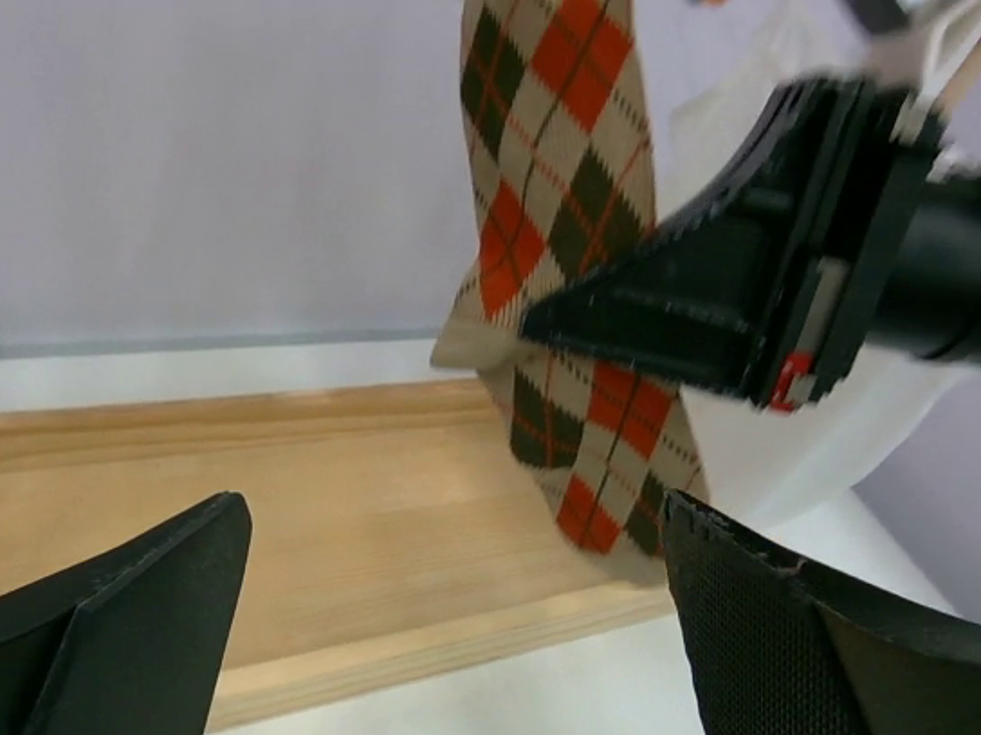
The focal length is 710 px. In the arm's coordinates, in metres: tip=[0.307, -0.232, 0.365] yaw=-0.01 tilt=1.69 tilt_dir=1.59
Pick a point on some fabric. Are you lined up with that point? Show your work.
Fabric: at (550, 71)
Going straight down, the gripper lands: below the image
Gap right in the image ≈ 0.021 m
Gap up in the image ≈ 0.151 m
Image right, in the arm's axes = (cos(yaw), sin(yaw)) = (cos(-0.01), sin(-0.01)) = (1.000, -0.010)
Image up, in the arm's axes = (-sin(yaw), cos(yaw)) = (0.010, 1.000)
Move = gap right * image right + gap up * image up = 0.021 * (1.000, -0.010) + 0.151 * (0.010, 1.000) = (0.023, 0.151) m
Target = tip + move = (0.307, -0.232) + (0.023, 0.151) = (0.330, -0.081) m
Distance to move = sqrt(0.023^2 + 0.151^2) = 0.153 m
Lined up (within 0.02 m)? 0.153 >= 0.02, so no
